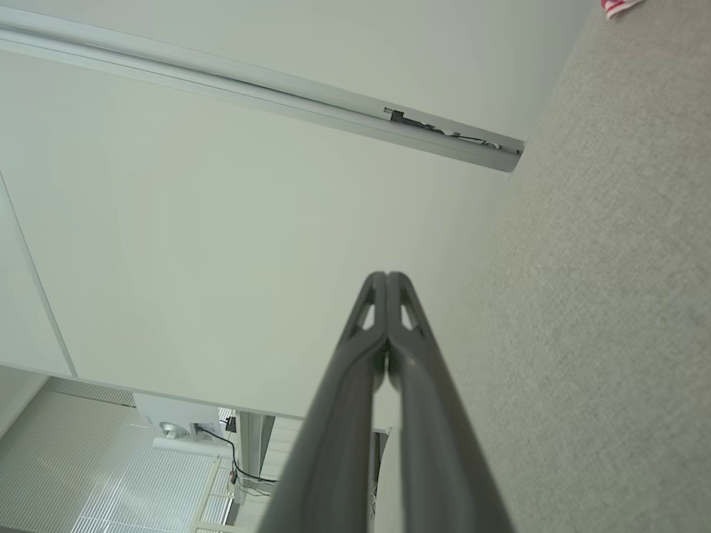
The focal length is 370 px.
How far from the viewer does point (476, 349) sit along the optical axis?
1.141ft

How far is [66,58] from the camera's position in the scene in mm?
630

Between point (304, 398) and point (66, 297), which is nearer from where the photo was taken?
point (66, 297)

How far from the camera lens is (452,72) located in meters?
0.574

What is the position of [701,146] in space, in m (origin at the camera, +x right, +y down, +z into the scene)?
(0.161, -0.056, 0.149)

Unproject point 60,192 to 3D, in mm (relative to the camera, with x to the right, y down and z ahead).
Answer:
(-616, -156, 803)

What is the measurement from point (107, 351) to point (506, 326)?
1215 mm

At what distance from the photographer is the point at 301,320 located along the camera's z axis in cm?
97.9

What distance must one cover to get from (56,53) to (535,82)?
798 mm

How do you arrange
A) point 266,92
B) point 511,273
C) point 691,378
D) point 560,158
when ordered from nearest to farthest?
point 691,378 < point 560,158 < point 511,273 < point 266,92

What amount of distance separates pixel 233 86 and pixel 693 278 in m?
0.684

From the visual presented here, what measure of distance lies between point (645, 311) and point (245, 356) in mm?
1063

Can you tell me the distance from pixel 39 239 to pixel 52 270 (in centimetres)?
9.5

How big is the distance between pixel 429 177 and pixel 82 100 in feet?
2.097

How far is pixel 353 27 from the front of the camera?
1.812 feet

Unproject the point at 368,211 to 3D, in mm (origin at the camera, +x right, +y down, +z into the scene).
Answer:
(27, -116, 751)

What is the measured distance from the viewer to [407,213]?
0.743m

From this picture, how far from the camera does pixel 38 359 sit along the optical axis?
117.8 cm

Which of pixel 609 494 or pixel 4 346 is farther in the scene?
pixel 4 346

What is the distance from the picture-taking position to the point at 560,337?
22.4 cm

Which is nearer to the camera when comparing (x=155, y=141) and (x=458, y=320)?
(x=458, y=320)

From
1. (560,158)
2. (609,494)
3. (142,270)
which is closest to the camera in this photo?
(609,494)

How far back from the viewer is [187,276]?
91.5cm
